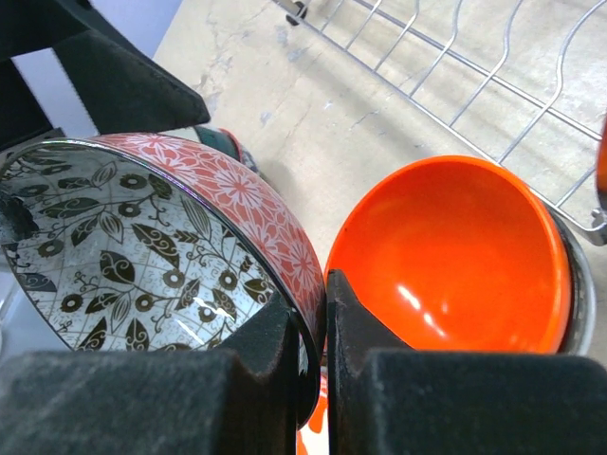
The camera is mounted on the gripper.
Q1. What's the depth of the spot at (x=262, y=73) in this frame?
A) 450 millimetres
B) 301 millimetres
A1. A)

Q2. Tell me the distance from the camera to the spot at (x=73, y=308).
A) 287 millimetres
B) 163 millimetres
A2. B)

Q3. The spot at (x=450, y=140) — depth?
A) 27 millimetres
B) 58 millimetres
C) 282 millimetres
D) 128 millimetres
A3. C)

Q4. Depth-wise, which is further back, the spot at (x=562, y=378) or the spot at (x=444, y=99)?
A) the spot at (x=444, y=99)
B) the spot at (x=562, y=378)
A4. A)

